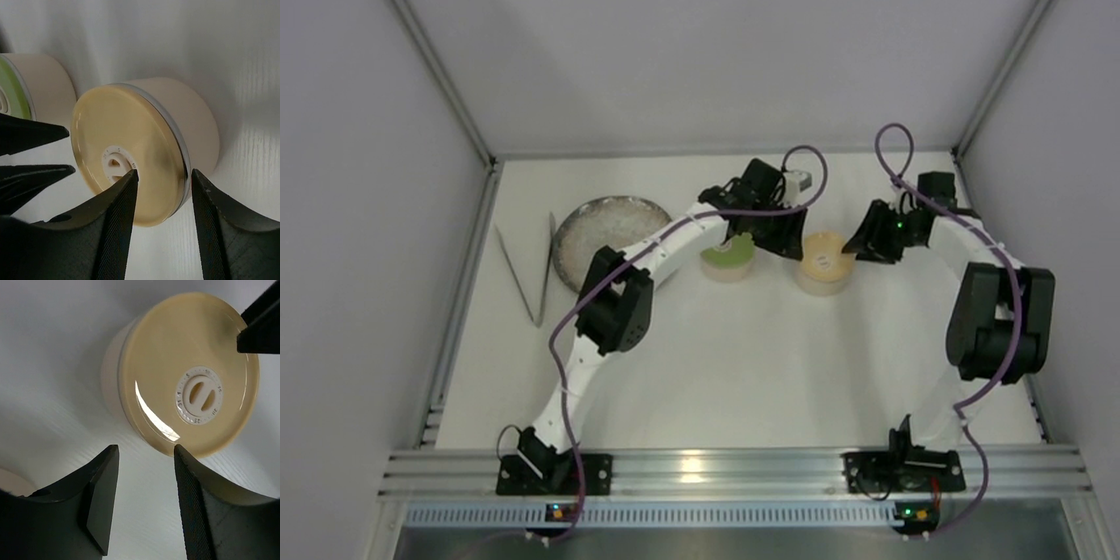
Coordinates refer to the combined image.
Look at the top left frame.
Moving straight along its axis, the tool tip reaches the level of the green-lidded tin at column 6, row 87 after 133 millimeters.
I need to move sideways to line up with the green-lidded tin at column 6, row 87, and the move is 182 millimeters left.
